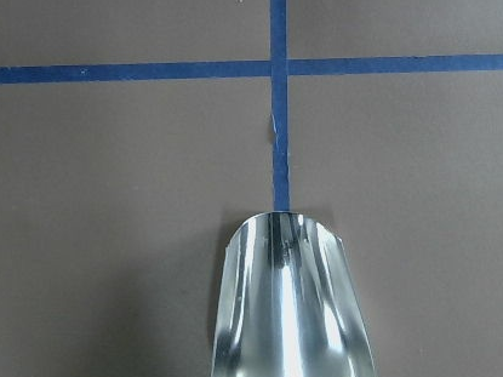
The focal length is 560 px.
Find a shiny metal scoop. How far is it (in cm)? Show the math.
Pixel: (291, 354)
Edge pixels: (217, 313), (360, 313)
Apparent size = 360 − 217 = 143 px
Physical size ≈ 8.7 cm
Distance = focal length × physical size / apparent size = 560 × 8.7 / 143 = 34.1 cm
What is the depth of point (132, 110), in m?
0.342
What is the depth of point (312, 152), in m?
0.351
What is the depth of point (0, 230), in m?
0.341
